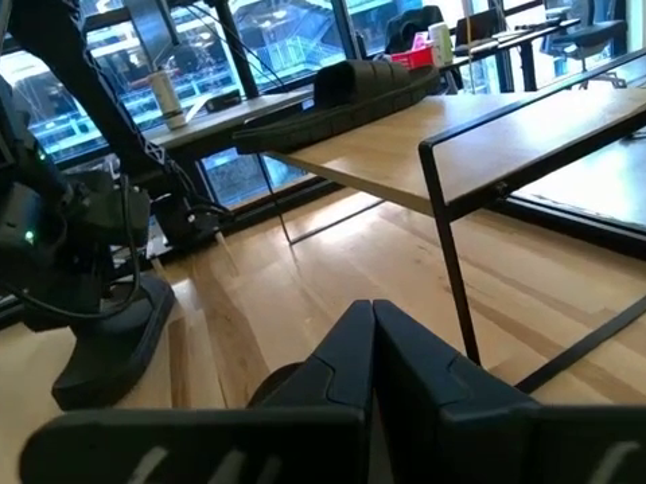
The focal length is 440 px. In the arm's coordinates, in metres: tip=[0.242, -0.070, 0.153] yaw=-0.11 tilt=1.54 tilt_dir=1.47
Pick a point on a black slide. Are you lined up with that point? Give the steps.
Black slide: at (366, 89)
Going straight down, the gripper lands: below the image
Error right in the image: about 0.029 m
Error up in the image: about 0.408 m
Image right, in the arm's axes = (cos(yaw), sin(yaw)) = (cos(-0.11), sin(-0.11)) = (0.994, -0.110)
Image up, in the arm's axes = (-sin(yaw), cos(yaw)) = (0.110, 0.994)
Move = error right * image right + error up * image up = 0.029 * (0.994, -0.110) + 0.408 * (0.110, 0.994) = (0.074, 0.402) m
New position = tip + move = (0.242, -0.070) + (0.074, 0.402) = (0.316, 0.332) m
Length of the move = sqrt(0.074^2 + 0.402^2) = 0.409 m
Lined up (within 0.02 m)? 0.409 >= 0.02, so no
